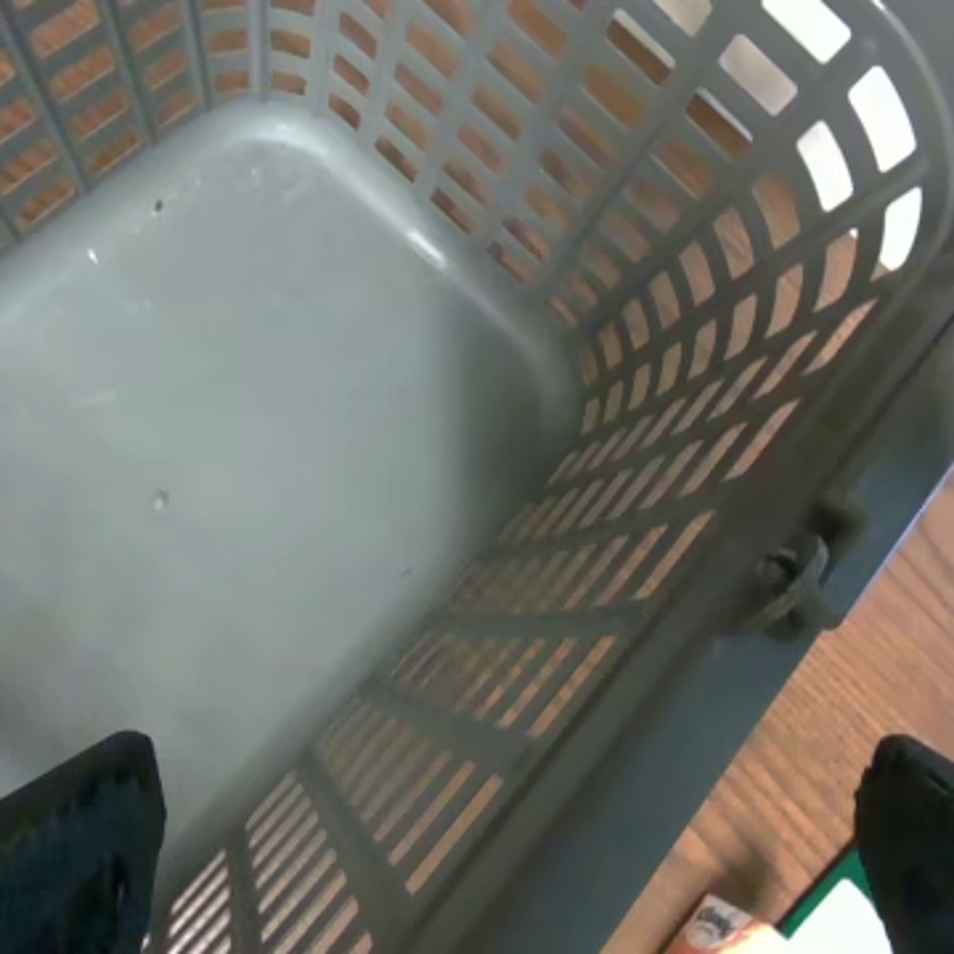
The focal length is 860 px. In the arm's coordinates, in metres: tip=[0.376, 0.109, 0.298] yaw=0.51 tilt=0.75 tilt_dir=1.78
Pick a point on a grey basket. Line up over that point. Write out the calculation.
Grey basket: pixel (377, 475)
Going straight down, the gripper lands at: (325, 723)
Gap right in the picture ≈ 0.018 m
Gap up in the picture ≈ 0.107 m
Picture right, in the arm's axes = (cos(yaw), sin(yaw)) = (cos(0.51), sin(0.51)) = (0.873, 0.488)
Picture up, in the arm's axes = (-sin(yaw), cos(yaw)) = (-0.488, 0.873)
Move = gap right × picture right + gap up × picture up = 0.018 × (0.873, 0.488) + 0.107 × (-0.488, 0.873) = (-0.037, 0.102) m
Goal = tip + move = (0.376, 0.109) + (-0.037, 0.102) = (0.339, 0.211) m
Length of the move = √((-0.037)² + 0.102²) = 0.109 m
Lined up before the move (within 0.02 m)? 0.109 ≥ 0.02, so no
